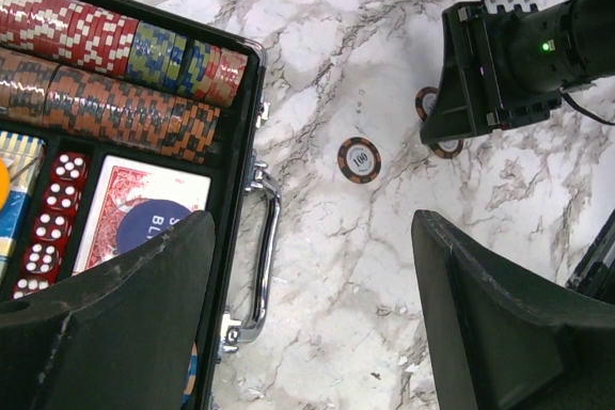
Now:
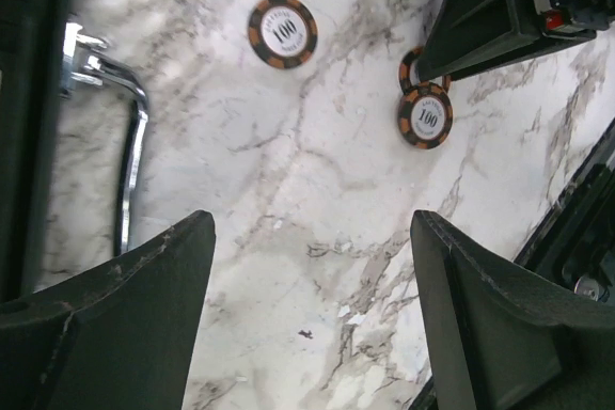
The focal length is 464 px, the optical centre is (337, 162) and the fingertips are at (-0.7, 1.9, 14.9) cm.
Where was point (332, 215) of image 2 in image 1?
[393, 285]
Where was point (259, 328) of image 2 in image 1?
[343, 366]
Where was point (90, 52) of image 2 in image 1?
[259, 170]
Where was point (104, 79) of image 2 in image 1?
[263, 185]
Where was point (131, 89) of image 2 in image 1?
[273, 192]
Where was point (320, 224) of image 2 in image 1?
[385, 291]
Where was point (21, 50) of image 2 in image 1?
[230, 167]
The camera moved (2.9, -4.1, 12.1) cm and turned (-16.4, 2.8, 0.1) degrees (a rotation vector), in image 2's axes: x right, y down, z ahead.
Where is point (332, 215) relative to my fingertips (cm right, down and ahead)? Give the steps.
Match in image 1: (393, 285)
Lens distortion: small
With the camera's turn undone = (393, 285) rotated by (16.4, -2.8, -0.1) degrees = (369, 149)
Parallax in y = 149 − 215 = -66 px
Pixels from centre = 149 − 162 = -13 px
Depth = (focal length × move down − pixels from centre × move ahead) / parallax = (464 × (-4.1) − (-13) × 12.1) / (-66) = (-1902.4 − (-157.3)) / (-66) = -1745.1 / (-66) = 26.4 cm
Right of the camera = (x − centre x) × depth / focal length = (332 − 337) × 26.4 / 464 = -0.3 cm
Down from the camera = (y − centre y) × depth / focal length = (215 − 162) × 26.4 / 464 = 3.0 cm
From the fingertips = (right, down, depth) − fingertips = (-0.3, 3.0, 26.4) − (-0.7, 1.9, 14.9) = (0.4, 1.1, 11.5) cm
Between the fingers? no
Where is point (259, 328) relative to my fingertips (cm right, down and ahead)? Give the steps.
Match in image 1: (343, 366)
Lens distortion: small
With the camera's turn undone = (343, 366) rotated by (16.4, -2.8, -0.1) degrees = (321, 222)
Parallax in y = 222 − 328 = -106 px
Pixels from centre = 222 − 162 = 60 px
Depth = (focal length × move down − pixels from centre × move ahead) / parallax = (464 × (-4.1) − 60 × 12.1) / (-106) = (-1902.4 − 726) / (-106) = -2628.4 / (-106) = 24.8 cm
Right of the camera = (x − centre x) × depth / focal length = (259 − 337) × 24.8 / 464 = -4.2 cm
Down from the camera = (y − centre y) × depth / focal length = (328 − 162) × 24.8 / 464 = 8.9 cm
From the fingertips = (right, down, depth) − fingertips = (-4.2, 8.9, 24.8) − (-0.7, 1.9, 14.9) = (-3.5, 7.0, 9.9) cm
Between the fingers? no
